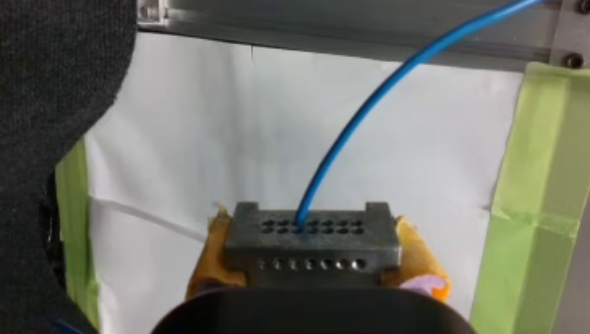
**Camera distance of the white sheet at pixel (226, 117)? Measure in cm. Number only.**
39.7

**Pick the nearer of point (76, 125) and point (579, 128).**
point (579, 128)

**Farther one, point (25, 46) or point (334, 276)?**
point (25, 46)

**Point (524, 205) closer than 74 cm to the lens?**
yes

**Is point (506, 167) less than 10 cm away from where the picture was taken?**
no

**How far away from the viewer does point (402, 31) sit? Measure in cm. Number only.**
31.6

